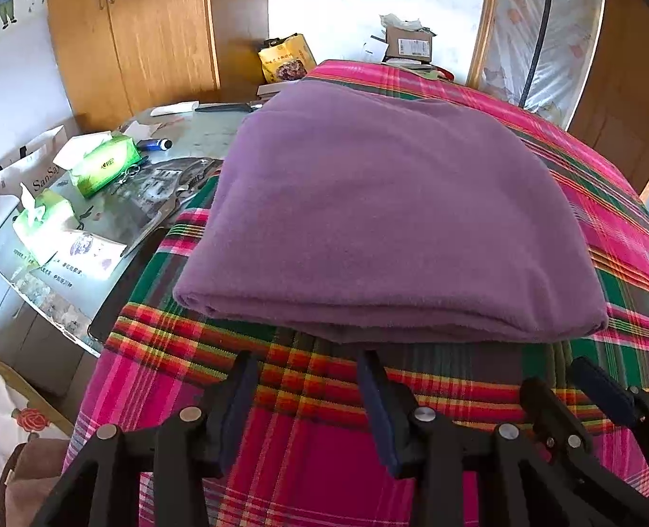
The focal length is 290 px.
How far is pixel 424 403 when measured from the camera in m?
0.115

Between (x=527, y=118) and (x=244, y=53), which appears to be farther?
(x=244, y=53)

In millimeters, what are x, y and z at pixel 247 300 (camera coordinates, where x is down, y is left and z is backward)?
(13, 28, -103)

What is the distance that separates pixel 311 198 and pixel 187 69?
99.2 cm

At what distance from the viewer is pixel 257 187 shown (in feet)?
0.400

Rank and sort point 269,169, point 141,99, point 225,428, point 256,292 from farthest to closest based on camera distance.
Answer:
point 141,99 → point 269,169 → point 256,292 → point 225,428

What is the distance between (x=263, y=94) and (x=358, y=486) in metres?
1.381

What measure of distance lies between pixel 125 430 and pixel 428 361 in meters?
0.150

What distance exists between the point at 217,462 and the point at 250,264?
6.8cm

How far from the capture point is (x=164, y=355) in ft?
0.398

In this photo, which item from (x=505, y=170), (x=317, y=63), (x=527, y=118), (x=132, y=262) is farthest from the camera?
(x=317, y=63)

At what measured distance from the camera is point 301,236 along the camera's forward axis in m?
0.110

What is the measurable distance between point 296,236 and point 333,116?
9.4 cm

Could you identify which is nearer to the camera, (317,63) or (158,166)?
(158,166)

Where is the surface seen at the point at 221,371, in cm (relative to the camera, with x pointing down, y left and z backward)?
(4.9, 4.7, -11.9)

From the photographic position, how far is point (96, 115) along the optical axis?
85.8 centimetres

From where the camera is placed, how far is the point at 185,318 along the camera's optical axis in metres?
0.134

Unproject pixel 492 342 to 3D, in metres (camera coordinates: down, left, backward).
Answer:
(0.041, -0.091, -0.134)

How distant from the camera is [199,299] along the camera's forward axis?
4.16 inches

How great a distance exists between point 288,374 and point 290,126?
12.8 centimetres

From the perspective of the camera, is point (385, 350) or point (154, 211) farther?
point (154, 211)

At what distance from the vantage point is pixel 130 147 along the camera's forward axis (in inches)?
15.83

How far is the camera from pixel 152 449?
0.195ft
